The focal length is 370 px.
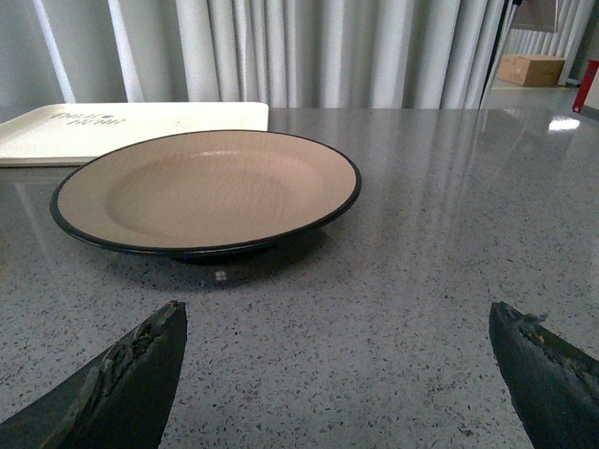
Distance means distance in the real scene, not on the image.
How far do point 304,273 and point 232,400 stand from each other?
0.104 metres

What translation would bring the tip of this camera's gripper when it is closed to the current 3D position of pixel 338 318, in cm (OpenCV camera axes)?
(1.5, 3.1, 12.2)

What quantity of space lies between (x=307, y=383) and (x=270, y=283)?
0.081 m

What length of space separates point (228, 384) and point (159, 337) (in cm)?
11.0

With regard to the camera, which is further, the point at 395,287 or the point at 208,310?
the point at 395,287

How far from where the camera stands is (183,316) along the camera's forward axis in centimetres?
10.1

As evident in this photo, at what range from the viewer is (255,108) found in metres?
0.658

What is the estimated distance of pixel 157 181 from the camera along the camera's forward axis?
319mm

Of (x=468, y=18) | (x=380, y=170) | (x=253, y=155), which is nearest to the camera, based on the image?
(x=253, y=155)

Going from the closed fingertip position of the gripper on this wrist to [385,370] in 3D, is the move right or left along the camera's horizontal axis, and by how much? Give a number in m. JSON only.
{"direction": "right", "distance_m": 0.036}

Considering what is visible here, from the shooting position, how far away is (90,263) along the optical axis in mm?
265

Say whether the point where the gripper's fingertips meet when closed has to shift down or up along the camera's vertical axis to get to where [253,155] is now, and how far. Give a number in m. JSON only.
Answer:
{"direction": "up", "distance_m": 0.093}

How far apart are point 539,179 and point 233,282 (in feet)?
1.217

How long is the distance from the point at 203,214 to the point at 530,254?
0.257 m

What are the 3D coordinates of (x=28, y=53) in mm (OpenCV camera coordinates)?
(-499, -323, 680)

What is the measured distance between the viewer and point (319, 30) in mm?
652

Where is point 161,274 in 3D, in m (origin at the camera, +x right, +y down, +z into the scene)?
(-0.095, 0.031, 0.255)

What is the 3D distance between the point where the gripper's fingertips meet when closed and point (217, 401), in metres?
0.104

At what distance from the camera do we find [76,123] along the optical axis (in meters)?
0.571

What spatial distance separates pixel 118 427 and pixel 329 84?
696mm

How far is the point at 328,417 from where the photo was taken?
0.551 ft

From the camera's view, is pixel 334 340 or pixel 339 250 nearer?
pixel 334 340

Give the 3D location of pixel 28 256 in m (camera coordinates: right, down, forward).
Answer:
(-0.200, 0.020, 0.272)

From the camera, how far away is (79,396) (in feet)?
0.217

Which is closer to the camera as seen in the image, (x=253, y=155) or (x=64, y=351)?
(x=64, y=351)

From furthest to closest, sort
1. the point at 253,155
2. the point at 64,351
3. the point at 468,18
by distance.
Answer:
the point at 468,18 → the point at 253,155 → the point at 64,351

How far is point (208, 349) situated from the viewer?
7.89 inches
